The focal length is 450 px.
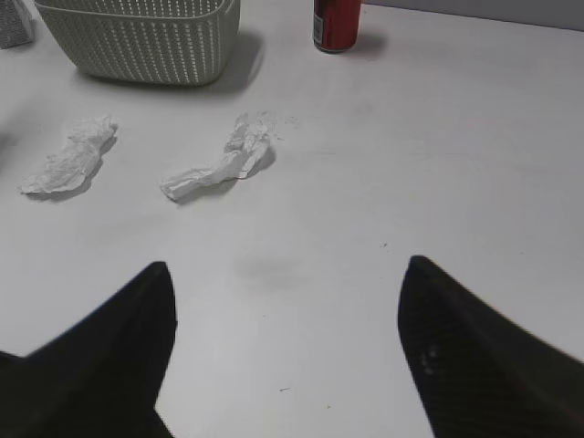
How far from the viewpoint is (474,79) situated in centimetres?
52.8

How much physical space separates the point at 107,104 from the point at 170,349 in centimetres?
45.0

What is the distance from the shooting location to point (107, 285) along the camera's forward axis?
1.179 feet

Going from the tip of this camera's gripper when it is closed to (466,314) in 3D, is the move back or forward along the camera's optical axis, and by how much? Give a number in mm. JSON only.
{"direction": "back", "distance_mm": 33}

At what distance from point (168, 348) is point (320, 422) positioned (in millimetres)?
217

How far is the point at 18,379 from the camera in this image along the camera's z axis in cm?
6.9

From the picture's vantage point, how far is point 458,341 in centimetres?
8.6

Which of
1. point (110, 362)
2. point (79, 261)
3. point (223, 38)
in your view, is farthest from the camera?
point (223, 38)

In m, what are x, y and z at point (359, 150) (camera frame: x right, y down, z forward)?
(0.067, -0.053, 0.456)

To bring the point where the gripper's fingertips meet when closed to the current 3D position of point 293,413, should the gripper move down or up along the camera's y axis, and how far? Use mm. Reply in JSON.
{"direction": "down", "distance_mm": 115}

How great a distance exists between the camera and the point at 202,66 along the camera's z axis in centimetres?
49.2

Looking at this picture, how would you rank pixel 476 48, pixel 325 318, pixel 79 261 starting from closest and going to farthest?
pixel 325 318 → pixel 79 261 → pixel 476 48

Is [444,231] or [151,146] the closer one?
[444,231]

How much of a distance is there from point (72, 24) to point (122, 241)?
244mm

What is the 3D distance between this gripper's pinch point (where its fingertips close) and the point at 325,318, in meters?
0.230

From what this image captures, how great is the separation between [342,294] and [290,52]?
0.340 meters

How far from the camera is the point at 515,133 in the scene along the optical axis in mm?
470

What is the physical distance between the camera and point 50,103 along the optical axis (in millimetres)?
504

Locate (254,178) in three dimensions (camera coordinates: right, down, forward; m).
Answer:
(-0.038, -0.023, 0.432)

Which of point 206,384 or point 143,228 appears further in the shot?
point 143,228

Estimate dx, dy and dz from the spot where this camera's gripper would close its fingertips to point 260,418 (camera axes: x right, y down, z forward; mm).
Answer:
(-21, 117, 176)

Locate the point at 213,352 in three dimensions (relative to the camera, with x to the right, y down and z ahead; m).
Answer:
(-0.058, 0.109, 0.325)

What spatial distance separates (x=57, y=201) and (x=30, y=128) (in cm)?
11.8

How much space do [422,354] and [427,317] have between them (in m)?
0.011

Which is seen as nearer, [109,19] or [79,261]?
[79,261]

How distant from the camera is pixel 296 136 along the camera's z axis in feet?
1.540

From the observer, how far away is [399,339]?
0.330 metres
